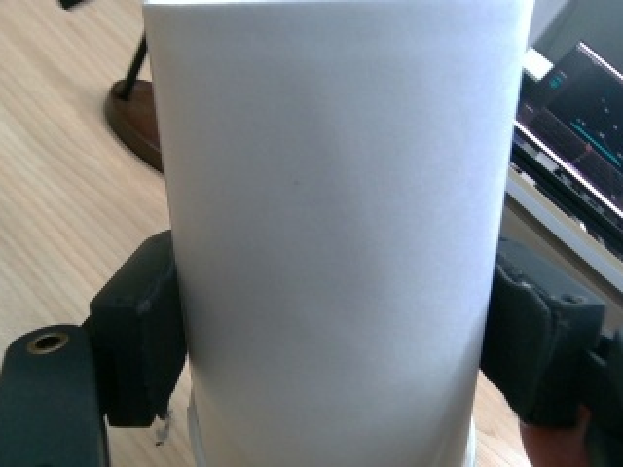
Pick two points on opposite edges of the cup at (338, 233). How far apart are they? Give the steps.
Real size ≈ 5.4 cm
Edges: (172, 233), (497, 233)
Apparent size = 497 - 172 = 325 px
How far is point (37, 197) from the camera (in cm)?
17.8
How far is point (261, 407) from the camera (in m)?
0.071
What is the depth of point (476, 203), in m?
0.062
